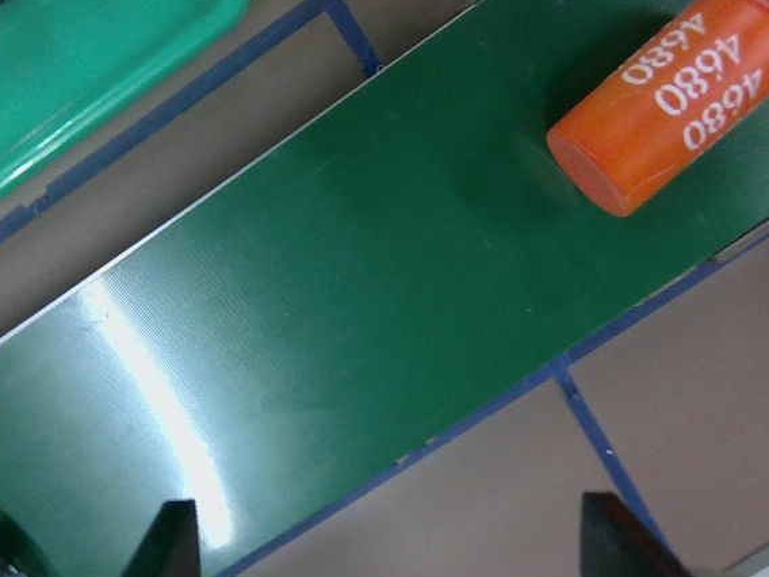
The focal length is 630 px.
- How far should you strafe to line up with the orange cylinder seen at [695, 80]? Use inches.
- 4.7in right.
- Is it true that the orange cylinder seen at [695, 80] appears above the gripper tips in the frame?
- Yes.
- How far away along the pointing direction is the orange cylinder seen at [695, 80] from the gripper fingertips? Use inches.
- 3.4in.
